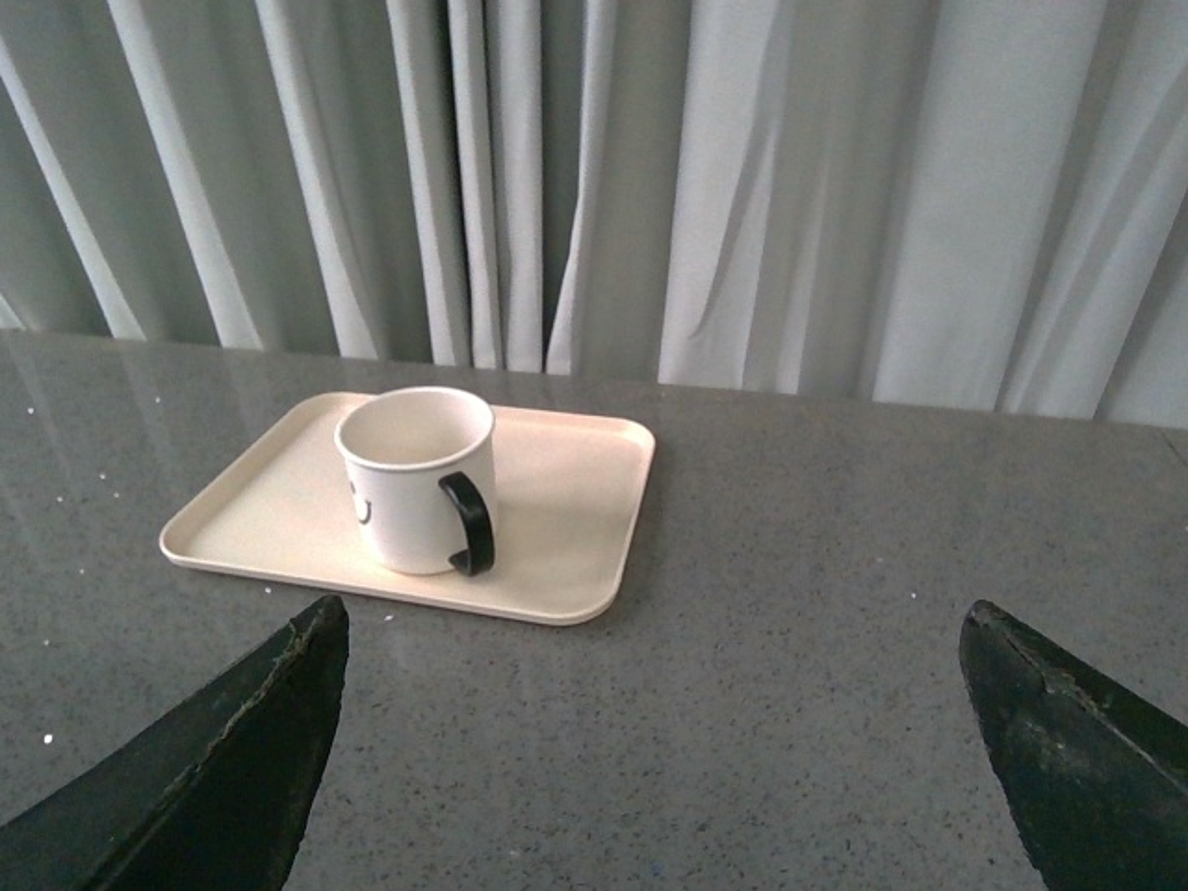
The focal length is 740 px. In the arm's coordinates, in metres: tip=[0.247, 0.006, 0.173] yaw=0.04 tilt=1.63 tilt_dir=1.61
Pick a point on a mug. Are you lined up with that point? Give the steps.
Mug: at (414, 481)
Spot straight below the gripper: below the picture
Offset right in the picture ≈ -0.110 m
Offset up in the picture ≈ 0.275 m
Picture right, in the arm's axes = (cos(yaw), sin(yaw)) = (cos(0.04), sin(0.04)) = (0.999, 0.040)
Picture up, in the arm's axes = (-sin(yaw), cos(yaw)) = (-0.040, 0.999)
Move = offset right × picture right + offset up × picture up = -0.110 × (0.999, 0.040) + 0.275 × (-0.040, 0.999) = (-0.121, 0.270) m
Target = tip + move = (0.247, 0.006) + (-0.121, 0.270) = (0.126, 0.276) m
Distance to move = √((-0.121)² + 0.270²) = 0.296 m
Lined up (within 0.02 m)? 0.296 ≥ 0.02, so no
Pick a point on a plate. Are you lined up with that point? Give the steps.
Plate: at (576, 500)
Spot straight below the gripper: below the picture
Offset right in the picture ≈ -0.027 m
Offset up in the picture ≈ 0.378 m
Picture right, in the arm's axes = (cos(yaw), sin(yaw)) = (cos(0.04), sin(0.04)) = (0.999, 0.040)
Picture up, in the arm's axes = (-sin(yaw), cos(yaw)) = (-0.040, 0.999)
Move = offset right × picture right + offset up × picture up = -0.027 × (0.999, 0.040) + 0.378 × (-0.040, 0.999) = (-0.042, 0.377) m
Target = tip + move = (0.247, 0.006) + (-0.042, 0.377) = (0.205, 0.383) m
Distance to move = √((-0.042)² + 0.377²) = 0.379 m
Lined up (within 0.02 m)? 0.379 ≥ 0.02, so no
